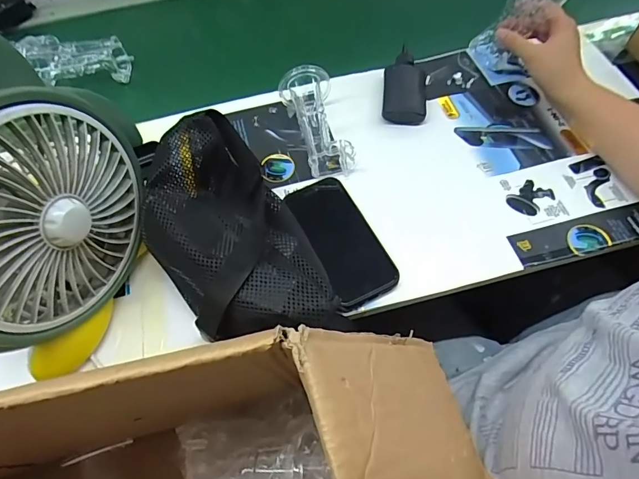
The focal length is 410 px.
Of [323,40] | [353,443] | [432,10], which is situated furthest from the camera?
[323,40]

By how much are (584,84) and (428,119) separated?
177 millimetres

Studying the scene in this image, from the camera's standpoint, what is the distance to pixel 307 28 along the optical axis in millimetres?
937

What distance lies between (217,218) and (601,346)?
33.4cm

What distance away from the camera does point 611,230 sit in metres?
0.452

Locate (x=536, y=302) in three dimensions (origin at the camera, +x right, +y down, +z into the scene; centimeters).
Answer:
(29.9, 8.7, 57.8)

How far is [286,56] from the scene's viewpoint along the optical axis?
3.380 feet

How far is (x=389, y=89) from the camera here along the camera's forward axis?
0.554 metres

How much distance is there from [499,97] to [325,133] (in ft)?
0.798

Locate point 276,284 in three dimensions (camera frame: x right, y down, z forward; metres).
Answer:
(-0.039, 0.039, 0.358)

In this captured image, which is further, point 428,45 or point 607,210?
point 428,45

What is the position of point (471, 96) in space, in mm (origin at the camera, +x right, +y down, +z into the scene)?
(203, -193, 549)

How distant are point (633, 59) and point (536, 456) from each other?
0.559 m

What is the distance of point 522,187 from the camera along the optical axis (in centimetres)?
48.0

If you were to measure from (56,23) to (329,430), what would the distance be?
2.852ft

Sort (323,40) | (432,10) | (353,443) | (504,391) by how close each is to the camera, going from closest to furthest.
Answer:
(353,443)
(504,391)
(432,10)
(323,40)

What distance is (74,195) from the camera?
1.104 ft

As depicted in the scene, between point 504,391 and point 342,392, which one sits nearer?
point 342,392

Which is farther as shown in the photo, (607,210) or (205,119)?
(607,210)

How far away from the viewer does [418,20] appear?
0.931 metres

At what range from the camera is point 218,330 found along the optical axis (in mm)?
367

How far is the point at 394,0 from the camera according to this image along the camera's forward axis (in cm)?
86.6

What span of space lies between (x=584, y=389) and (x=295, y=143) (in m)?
0.392
